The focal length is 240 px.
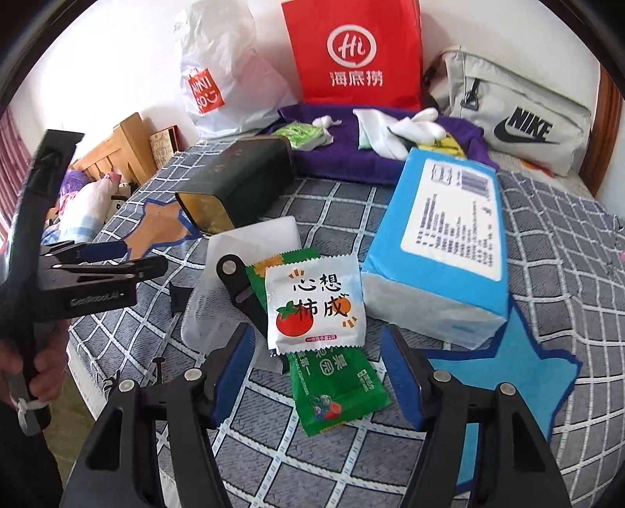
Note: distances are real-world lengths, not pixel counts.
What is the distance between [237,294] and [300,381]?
0.075m

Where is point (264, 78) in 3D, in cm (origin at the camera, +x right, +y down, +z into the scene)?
(-10.1, -35.6, 34.7)

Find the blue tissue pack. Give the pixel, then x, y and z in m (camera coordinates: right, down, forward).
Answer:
(444, 250), at (0.073, -0.009, 0.124)

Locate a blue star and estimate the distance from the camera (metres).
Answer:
(508, 374), 0.116 metres

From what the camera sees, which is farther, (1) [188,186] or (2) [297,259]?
(1) [188,186]

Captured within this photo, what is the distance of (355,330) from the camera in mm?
141

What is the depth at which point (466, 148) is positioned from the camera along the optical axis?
27.1 cm

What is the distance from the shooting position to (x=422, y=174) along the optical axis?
0.169 m

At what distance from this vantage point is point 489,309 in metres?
0.102

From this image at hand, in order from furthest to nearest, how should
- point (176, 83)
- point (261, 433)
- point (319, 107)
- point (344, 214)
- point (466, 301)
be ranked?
1. point (176, 83)
2. point (319, 107)
3. point (344, 214)
4. point (261, 433)
5. point (466, 301)

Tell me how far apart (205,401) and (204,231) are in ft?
0.757

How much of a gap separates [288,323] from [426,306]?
8.1cm

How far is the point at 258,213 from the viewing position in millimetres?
245

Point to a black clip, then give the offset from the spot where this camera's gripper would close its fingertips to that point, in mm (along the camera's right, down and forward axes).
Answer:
[237,285], offset (-58, -22, 36)

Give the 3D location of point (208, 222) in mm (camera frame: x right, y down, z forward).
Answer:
(-116, -46, 234)

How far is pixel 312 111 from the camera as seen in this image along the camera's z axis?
1.295 feet

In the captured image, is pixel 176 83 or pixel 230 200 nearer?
pixel 230 200

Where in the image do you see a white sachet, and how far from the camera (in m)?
[316,304], 0.148 m

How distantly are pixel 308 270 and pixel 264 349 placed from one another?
65mm

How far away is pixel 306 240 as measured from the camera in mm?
221

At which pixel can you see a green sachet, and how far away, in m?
[335,390], 0.134 m

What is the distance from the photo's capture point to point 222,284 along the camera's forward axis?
168mm

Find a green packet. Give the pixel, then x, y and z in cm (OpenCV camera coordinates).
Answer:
(301, 135), at (-2.3, -19.2, 31.5)
